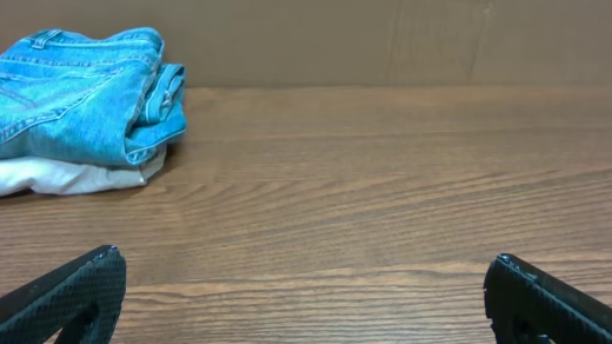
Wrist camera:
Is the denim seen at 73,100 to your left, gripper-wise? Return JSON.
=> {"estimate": true}
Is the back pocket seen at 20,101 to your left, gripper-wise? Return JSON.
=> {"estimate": true}
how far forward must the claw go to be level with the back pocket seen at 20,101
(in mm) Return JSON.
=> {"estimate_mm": 290}
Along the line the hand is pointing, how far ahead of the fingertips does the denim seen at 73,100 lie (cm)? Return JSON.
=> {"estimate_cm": 27.3}
